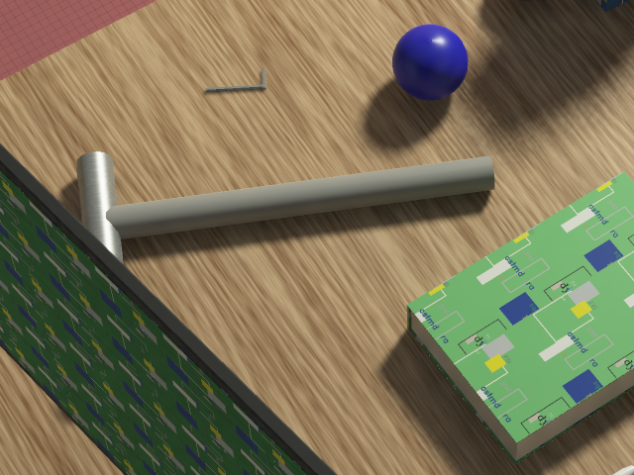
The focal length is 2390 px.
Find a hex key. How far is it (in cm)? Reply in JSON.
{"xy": [243, 87], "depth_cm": 181.3}
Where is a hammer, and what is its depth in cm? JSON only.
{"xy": [264, 198], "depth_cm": 173.8}
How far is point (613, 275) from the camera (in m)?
1.68
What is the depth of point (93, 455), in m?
1.67
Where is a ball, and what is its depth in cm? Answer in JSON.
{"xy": [430, 61], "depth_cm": 175.8}
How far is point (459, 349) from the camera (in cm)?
165.8
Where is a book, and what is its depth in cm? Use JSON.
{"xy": [541, 323], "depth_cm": 166.6}
